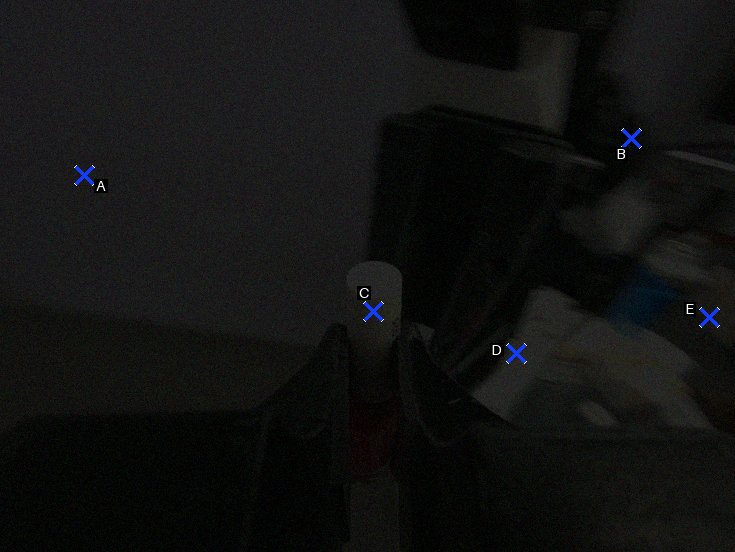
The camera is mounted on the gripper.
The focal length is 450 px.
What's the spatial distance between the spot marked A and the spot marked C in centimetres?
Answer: approx 71.0 cm
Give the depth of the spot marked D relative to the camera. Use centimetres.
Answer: Depth: 49.2 cm.
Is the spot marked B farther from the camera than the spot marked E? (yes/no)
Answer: no
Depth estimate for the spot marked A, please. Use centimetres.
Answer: Roughly 65.8 cm from the viewpoint.
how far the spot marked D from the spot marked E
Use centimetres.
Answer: Around 286.3 cm.
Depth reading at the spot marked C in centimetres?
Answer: The camera is 11.4 cm from the spot marked C.
